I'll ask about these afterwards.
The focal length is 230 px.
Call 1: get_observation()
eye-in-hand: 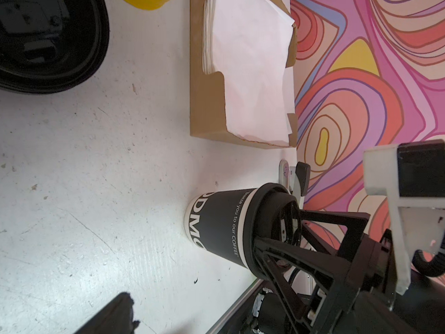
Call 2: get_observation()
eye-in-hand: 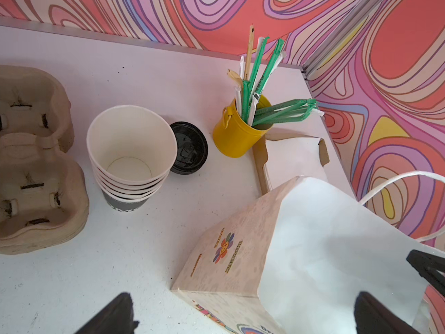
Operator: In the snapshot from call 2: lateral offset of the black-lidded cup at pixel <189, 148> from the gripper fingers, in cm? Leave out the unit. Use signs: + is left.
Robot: 10
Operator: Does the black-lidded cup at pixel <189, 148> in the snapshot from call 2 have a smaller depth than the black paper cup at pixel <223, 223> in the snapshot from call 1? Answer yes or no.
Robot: No
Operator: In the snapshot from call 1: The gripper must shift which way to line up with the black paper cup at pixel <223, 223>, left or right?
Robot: left
